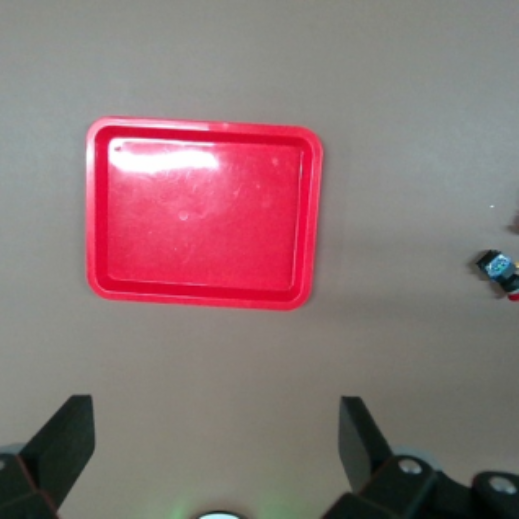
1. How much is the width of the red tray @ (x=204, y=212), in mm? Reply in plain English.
Roughly 334 mm.
